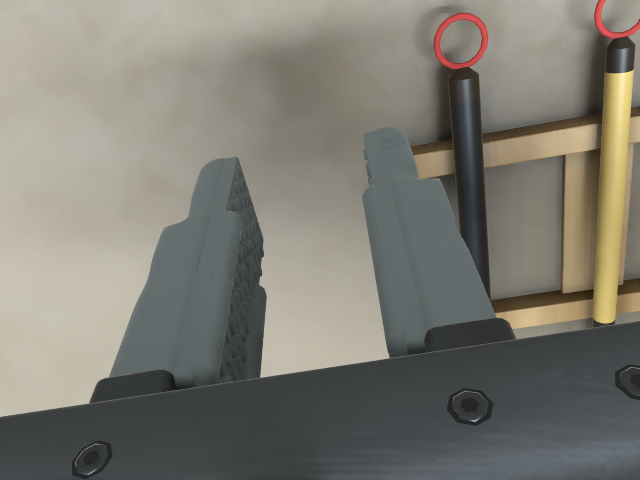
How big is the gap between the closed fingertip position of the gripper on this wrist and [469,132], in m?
0.10

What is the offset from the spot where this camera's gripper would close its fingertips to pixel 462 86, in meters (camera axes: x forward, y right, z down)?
(0.061, 0.057, -0.045)

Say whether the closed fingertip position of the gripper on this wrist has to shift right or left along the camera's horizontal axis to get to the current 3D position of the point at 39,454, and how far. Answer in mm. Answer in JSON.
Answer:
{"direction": "left", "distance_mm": 31}

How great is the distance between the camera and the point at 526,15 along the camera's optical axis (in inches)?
8.81

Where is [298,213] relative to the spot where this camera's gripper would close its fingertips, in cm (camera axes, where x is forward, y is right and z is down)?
(11.3, -0.8, 0.1)

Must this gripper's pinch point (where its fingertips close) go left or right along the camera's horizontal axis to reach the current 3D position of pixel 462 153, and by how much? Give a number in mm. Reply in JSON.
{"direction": "right", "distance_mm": 61}

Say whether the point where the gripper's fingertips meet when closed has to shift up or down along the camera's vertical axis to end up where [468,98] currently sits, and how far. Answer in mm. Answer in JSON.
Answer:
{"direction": "up", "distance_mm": 41}

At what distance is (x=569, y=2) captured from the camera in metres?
0.22

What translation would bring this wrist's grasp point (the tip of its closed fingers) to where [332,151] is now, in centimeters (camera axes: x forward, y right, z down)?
(9.8, 0.8, -2.6)

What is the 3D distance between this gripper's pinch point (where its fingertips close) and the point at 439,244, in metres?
0.06

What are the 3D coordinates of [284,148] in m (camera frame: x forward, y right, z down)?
(0.251, -0.016, -0.041)

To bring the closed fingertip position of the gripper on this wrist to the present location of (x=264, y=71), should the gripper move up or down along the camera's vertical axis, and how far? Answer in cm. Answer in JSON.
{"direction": "up", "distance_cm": 5.7}

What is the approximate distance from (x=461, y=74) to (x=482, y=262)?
0.09m

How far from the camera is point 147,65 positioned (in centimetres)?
23.4

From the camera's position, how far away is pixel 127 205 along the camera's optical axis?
265 mm

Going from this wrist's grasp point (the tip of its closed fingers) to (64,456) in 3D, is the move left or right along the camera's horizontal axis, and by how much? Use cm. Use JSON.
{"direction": "left", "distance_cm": 2.7}

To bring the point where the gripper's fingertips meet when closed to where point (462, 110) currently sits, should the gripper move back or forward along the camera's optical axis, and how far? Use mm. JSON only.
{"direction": "forward", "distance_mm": 66}

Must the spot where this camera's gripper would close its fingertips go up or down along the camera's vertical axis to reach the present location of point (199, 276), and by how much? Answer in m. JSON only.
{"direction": "down", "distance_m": 0.021}
